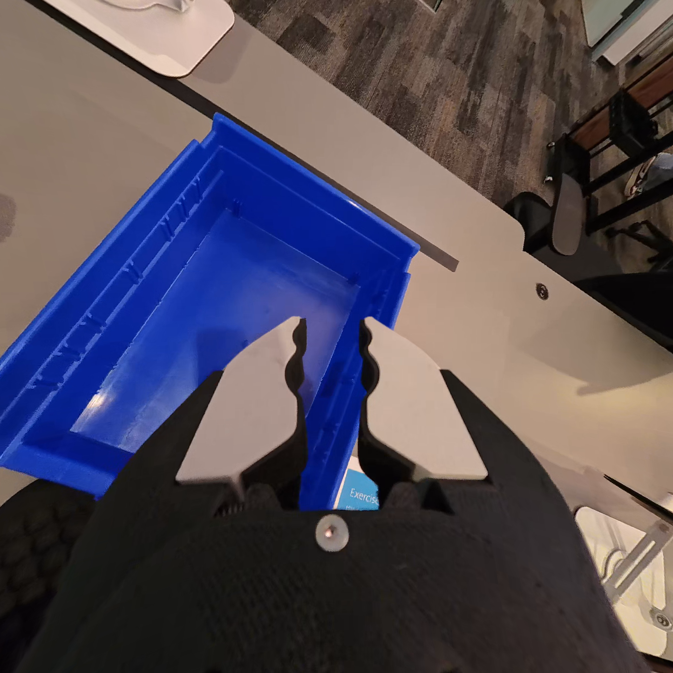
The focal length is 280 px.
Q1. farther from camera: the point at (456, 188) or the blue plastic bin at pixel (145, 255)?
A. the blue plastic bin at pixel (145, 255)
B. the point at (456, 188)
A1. B

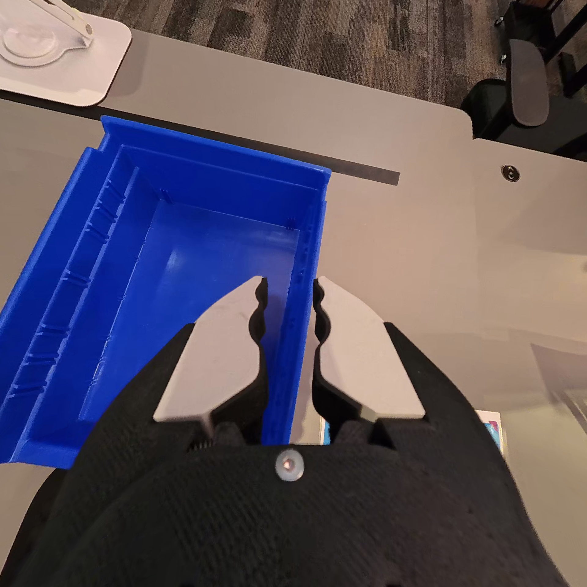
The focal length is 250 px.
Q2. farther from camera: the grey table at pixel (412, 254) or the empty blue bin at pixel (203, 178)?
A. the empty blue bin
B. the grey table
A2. B

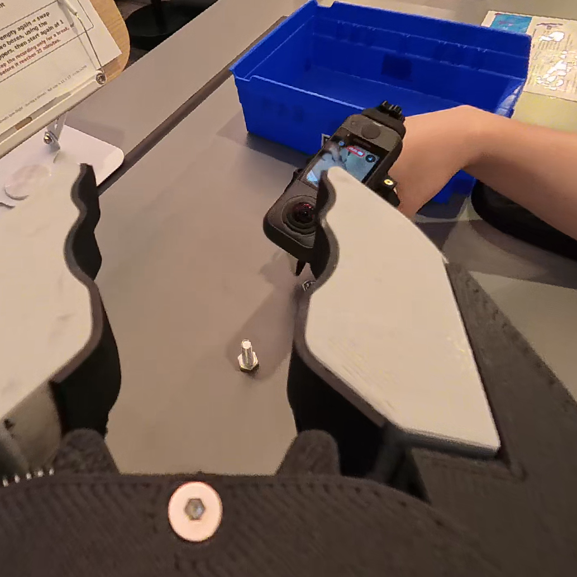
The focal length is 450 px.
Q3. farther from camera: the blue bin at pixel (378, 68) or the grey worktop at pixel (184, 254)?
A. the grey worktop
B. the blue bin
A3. B

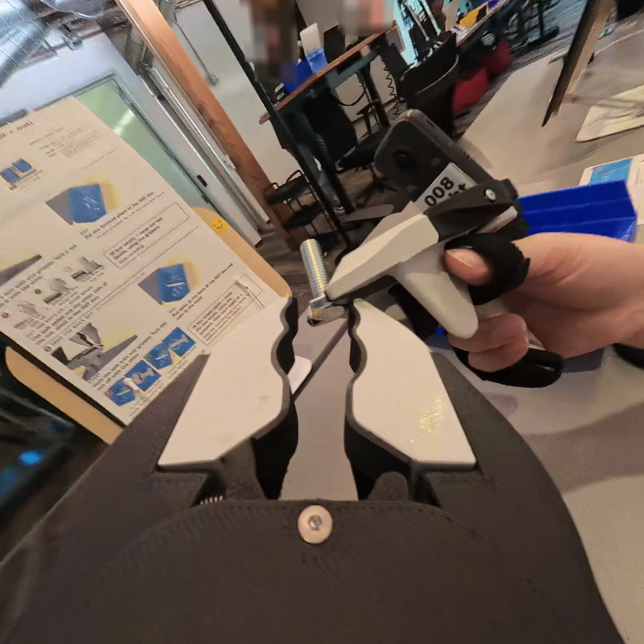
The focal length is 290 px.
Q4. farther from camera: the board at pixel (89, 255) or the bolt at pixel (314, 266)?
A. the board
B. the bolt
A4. A

